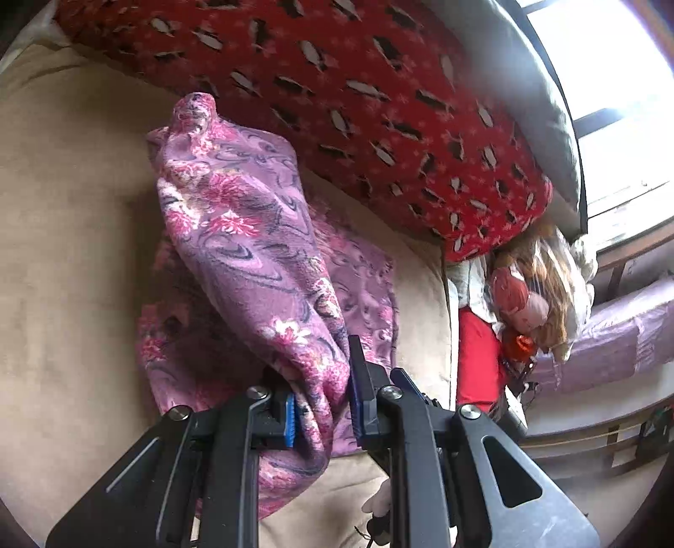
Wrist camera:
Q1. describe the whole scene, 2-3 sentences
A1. A wide-angle wrist view shows a black two-jaw gripper pinching a purple cloth with pink flowers above a beige cushioned surface. A red piece with a penguin print lies across the top. On the right there's a clear plastic bag of mixed items, some red fabric, a bright window and something wrapped in pale purple.

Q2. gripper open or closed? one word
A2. Closed

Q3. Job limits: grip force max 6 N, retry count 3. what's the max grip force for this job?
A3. 6 N

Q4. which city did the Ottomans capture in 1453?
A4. The Ottomans captured Constantinople in 1453.

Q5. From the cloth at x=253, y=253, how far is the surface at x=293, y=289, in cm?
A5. They're about 2.2 cm apart.

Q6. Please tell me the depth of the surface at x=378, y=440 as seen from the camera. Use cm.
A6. Around 6.8 cm.

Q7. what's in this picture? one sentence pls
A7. A black gripper is holding up a purple floral cloth over a beige padded surface, with a red penguin-print fabric item behind it.

